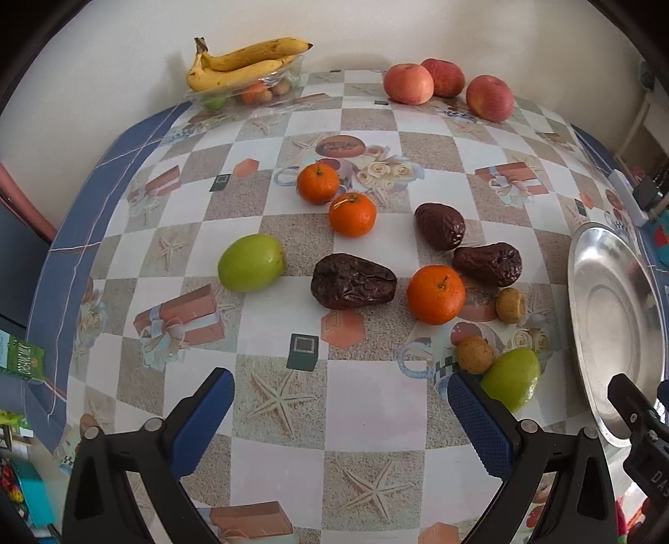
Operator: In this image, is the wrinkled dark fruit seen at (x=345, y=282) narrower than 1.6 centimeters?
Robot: No.
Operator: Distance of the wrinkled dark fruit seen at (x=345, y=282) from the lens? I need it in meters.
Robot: 0.155 meters.
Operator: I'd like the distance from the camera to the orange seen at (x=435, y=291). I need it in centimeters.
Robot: 15.0 centimeters.
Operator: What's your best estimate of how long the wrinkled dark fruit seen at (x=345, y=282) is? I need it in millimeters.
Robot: 54 millimeters.
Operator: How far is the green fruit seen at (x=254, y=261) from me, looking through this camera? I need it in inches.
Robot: 6.4 inches.
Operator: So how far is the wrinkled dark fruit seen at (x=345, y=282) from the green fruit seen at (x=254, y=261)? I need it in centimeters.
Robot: 6.2 centimeters.
